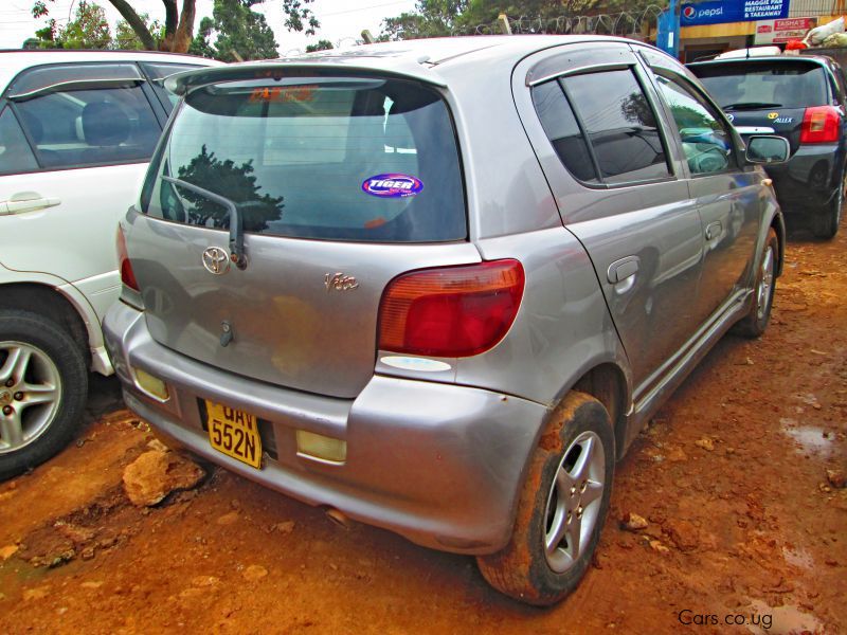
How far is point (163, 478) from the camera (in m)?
2.832
